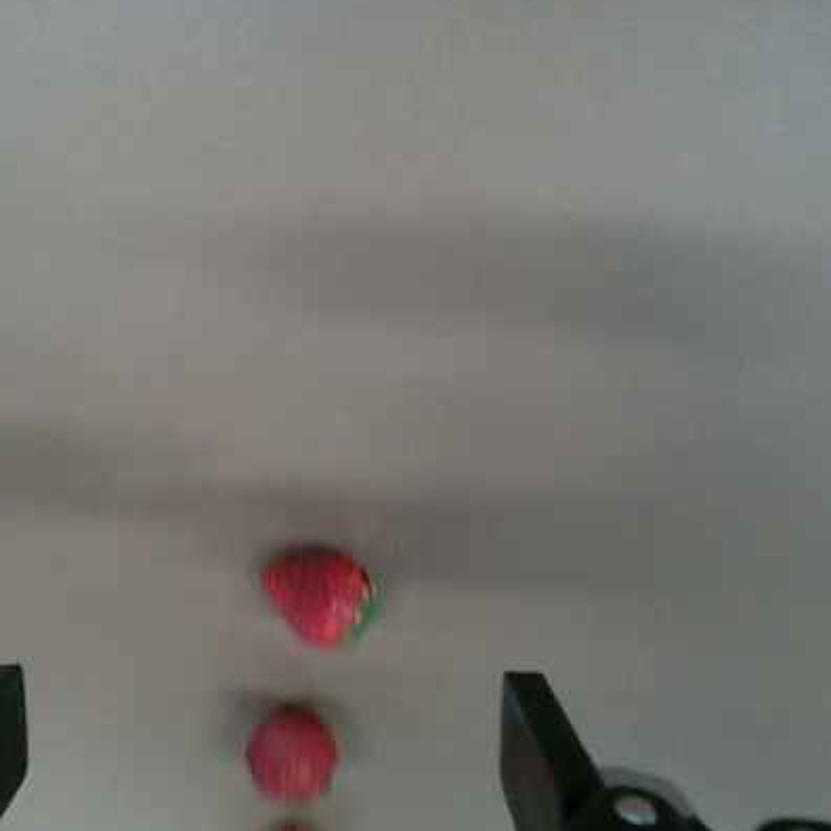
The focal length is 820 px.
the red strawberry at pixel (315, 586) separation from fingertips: 100 mm
